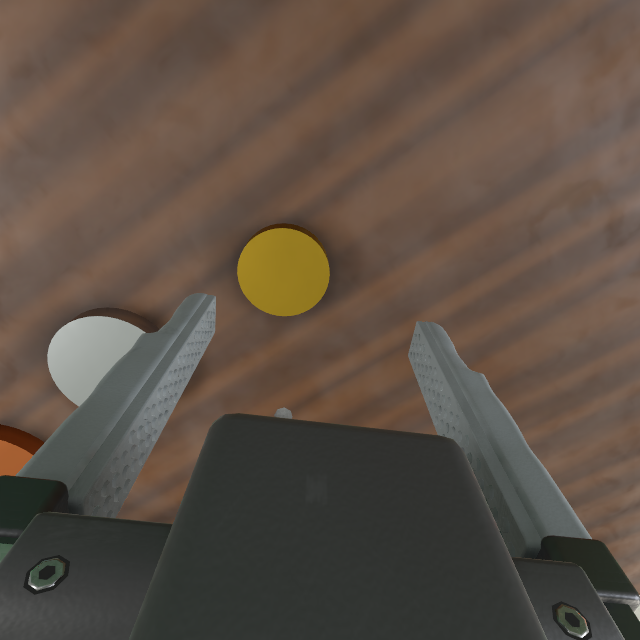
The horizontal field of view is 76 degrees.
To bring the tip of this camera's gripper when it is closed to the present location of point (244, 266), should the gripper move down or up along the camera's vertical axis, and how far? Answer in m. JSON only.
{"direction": "up", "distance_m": 0.035}

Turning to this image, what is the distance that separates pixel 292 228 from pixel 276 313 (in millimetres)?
55

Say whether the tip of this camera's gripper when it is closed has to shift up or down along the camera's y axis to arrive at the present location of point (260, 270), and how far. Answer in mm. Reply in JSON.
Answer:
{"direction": "up", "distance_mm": 33}

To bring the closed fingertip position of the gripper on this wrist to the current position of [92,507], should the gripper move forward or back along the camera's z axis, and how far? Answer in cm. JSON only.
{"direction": "back", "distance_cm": 9.2}

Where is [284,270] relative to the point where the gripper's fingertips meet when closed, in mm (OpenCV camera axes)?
(-19, -33, 80)

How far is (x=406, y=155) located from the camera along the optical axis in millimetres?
236

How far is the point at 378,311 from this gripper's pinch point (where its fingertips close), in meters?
0.116

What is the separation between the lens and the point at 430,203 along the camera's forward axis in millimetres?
247

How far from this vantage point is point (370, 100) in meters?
0.224

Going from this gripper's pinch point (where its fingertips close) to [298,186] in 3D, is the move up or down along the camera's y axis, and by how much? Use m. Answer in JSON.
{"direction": "up", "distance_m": 0.081}

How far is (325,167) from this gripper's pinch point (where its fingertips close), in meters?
0.114

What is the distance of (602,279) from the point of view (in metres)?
0.271

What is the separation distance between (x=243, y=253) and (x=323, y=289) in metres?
0.053

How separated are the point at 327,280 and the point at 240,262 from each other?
0.054 m

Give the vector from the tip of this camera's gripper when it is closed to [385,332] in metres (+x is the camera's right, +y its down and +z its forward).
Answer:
(0.047, 0.006, 0.115)

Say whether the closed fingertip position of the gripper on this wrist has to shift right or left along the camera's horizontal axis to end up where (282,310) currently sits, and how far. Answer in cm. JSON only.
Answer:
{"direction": "left", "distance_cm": 2.2}

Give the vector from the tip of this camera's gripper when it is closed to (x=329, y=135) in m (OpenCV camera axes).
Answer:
(0.007, -0.106, 0.062)

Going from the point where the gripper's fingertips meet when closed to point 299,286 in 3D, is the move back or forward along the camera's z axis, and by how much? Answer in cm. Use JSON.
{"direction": "forward", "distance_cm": 8.4}

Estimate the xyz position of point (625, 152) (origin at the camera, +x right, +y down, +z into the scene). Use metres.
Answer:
(0.178, -0.097, 0.238)

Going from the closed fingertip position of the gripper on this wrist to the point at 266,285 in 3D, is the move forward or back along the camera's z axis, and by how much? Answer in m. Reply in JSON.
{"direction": "forward", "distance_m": 0.083}
